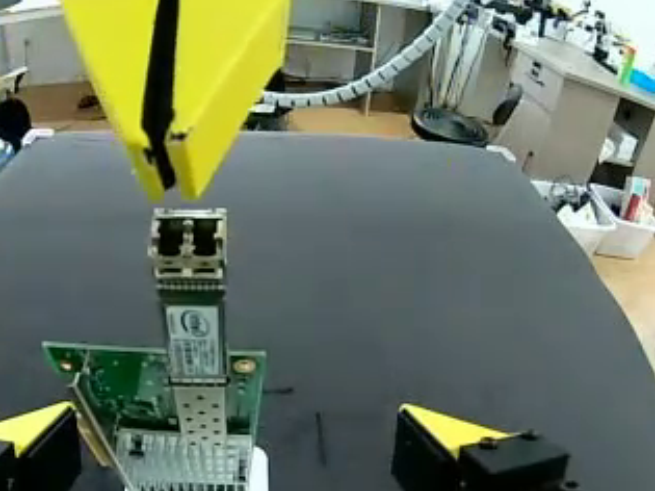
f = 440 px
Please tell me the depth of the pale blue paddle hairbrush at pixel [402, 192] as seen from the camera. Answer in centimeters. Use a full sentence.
I'd need a view that shows the pale blue paddle hairbrush, and this one doesn't.
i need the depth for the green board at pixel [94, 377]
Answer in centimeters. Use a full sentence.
The green board at pixel [94, 377] appears at a camera distance of 11.5 cm.
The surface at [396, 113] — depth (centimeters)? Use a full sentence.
Seen from the camera, the surface at [396, 113] lies at a depth of 281.2 cm.
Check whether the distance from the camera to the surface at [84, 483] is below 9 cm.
no
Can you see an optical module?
yes
